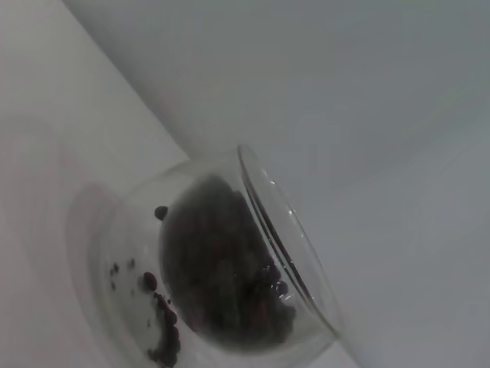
Give me a length estimate for the beans.
7 cm

